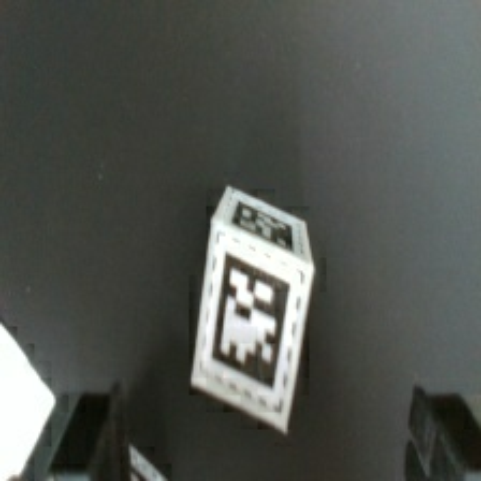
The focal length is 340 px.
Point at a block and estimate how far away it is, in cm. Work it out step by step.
Pixel: (258, 267)
Opposite edges: (202, 302), (306, 316)
Apparent size = √((306 - 202)² + (316 - 302)²) = 105 px
Physical size ≈ 3.1 cm
Depth = focal length × physical size / apparent size = 340 × 3.1 / 105 = 10.0 cm
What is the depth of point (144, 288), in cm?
13.6
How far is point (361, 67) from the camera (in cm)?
11.8
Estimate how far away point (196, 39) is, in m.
0.122
